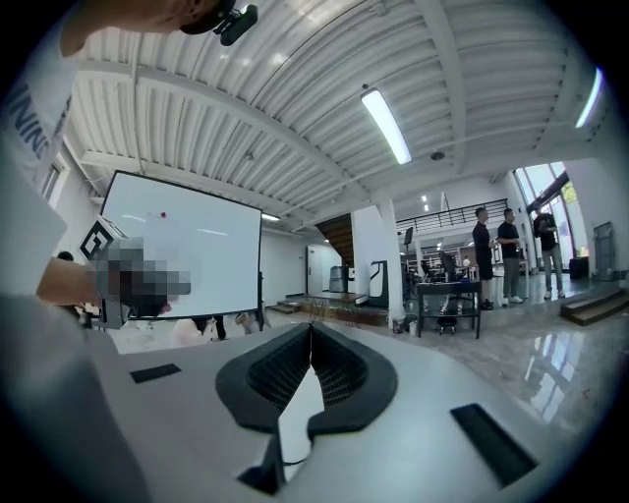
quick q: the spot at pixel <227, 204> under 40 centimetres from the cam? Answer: no
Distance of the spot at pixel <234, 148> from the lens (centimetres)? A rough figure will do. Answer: 181 centimetres
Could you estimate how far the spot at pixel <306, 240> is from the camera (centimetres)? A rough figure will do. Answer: 595 centimetres
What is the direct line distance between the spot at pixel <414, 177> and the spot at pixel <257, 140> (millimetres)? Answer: 2914 millimetres
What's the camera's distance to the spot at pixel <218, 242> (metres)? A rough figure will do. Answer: 1.00 metres
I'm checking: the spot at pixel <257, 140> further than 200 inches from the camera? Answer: no
